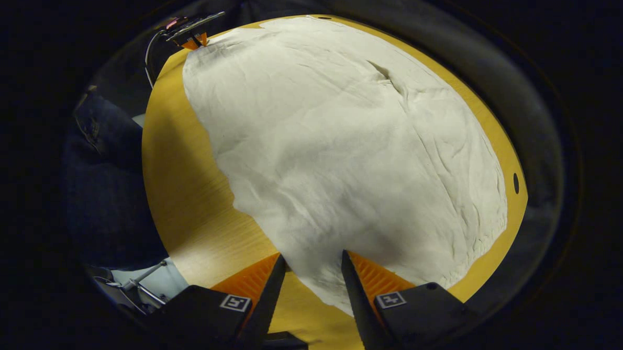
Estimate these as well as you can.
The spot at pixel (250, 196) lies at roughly 13.4 cm from the camera.
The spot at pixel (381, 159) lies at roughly 13.8 cm from the camera.
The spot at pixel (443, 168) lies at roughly 13.2 cm from the camera.
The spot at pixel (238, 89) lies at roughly 17.1 cm from the camera.
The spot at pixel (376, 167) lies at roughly 13.6 cm from the camera.
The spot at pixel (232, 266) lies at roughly 12.2 cm from the camera.
